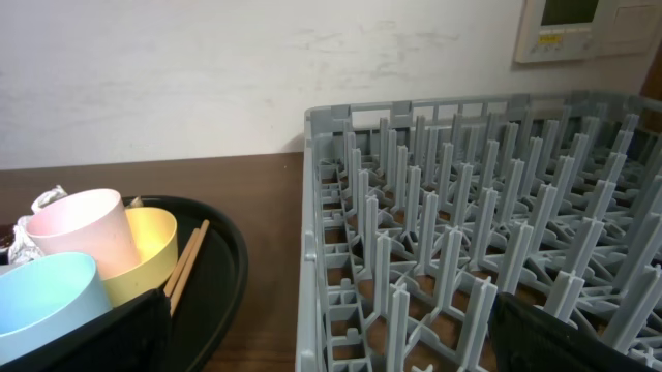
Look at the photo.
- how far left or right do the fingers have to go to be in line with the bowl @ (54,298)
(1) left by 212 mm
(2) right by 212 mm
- 1
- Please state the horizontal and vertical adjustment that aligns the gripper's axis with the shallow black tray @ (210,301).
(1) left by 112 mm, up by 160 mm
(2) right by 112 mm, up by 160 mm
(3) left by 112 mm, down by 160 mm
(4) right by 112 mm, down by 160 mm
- 3
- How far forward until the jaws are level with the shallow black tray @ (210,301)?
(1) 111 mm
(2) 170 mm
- 2
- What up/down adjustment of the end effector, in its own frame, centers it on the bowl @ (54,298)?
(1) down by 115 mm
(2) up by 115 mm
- 1
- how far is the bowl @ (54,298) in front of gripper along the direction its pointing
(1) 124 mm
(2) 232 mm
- 1
